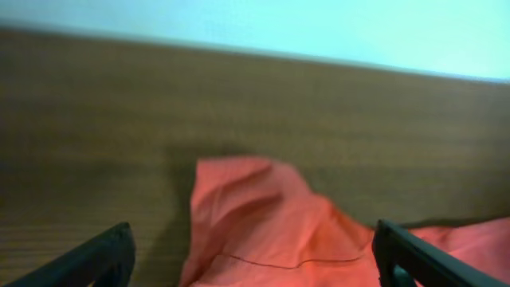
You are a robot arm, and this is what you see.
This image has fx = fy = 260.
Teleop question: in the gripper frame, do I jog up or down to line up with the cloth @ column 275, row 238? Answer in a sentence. To aim directly at the cloth @ column 275, row 238, the end effector must shift, in its own frame, down.
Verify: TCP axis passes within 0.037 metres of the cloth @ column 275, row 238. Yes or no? no
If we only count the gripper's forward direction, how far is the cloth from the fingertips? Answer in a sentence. Only counting the approach direction, the cloth is forward of the fingertip plane by 0.083 metres.
